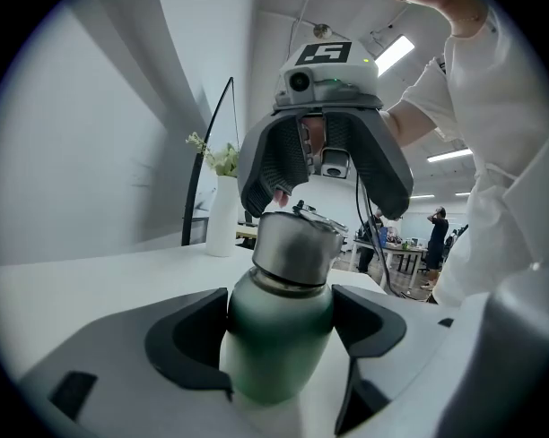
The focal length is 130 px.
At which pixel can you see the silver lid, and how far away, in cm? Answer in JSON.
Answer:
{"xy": [297, 246], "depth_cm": 7.4}

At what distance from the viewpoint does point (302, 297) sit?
0.076 metres

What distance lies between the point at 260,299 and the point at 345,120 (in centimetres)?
14.6

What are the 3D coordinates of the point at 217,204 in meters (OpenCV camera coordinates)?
(-0.172, -0.043, 0.391)

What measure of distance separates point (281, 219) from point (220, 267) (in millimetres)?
304

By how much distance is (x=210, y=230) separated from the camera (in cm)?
39.2

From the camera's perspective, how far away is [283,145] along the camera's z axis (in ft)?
0.390

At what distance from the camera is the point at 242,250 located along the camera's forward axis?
1.701 ft

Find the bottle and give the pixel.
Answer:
[277, 366]

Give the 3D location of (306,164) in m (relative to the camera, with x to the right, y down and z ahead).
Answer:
(0.038, -0.066, 0.152)

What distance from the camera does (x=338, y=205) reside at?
4.671 meters

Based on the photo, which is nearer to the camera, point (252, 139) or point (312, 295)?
point (312, 295)

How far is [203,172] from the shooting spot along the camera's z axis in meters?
0.630

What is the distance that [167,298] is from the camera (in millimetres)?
154

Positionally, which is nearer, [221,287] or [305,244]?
[305,244]

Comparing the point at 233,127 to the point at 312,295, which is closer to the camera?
the point at 312,295

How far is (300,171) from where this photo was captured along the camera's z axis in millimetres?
155

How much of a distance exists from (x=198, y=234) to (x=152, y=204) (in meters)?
0.940

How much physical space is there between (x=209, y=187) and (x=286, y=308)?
2.643 feet
